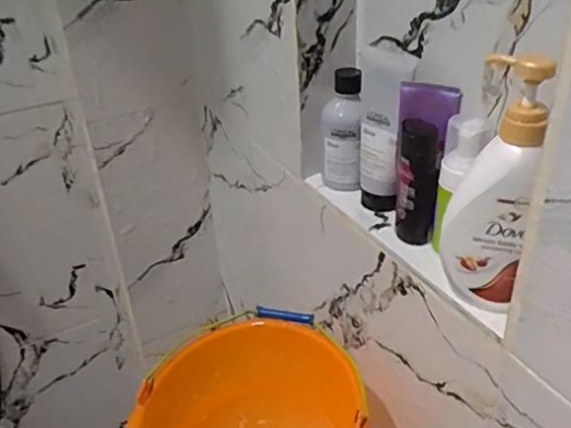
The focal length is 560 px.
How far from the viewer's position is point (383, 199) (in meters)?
0.640

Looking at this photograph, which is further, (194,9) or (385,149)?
(194,9)

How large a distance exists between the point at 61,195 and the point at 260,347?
60.9cm

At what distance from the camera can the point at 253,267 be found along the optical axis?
124.9 centimetres

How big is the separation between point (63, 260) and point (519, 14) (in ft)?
3.270

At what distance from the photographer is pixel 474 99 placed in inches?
20.96

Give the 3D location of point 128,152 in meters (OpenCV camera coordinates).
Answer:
(-0.277, -0.109, 0.998)

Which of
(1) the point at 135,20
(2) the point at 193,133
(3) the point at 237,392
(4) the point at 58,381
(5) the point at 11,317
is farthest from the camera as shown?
(4) the point at 58,381

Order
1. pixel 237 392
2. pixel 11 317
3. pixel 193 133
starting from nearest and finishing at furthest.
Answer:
pixel 237 392
pixel 193 133
pixel 11 317

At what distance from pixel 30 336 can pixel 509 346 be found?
3.495ft

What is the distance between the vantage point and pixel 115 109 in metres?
0.954

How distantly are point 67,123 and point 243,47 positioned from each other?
0.444 meters

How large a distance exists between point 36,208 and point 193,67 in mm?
413

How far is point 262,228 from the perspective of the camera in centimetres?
119.9

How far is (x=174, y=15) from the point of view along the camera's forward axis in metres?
0.959

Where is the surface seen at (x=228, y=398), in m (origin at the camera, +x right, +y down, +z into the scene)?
(-0.072, 0.234, 0.716)

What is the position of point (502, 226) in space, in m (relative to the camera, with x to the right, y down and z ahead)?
(0.178, 0.010, 0.459)

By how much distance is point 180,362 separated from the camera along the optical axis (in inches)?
27.50

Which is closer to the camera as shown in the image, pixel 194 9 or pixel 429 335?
pixel 429 335

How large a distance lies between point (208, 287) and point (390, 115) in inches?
30.86

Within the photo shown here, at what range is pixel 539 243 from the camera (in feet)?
1.321

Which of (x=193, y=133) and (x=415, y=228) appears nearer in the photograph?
(x=415, y=228)

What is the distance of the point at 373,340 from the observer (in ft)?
2.267
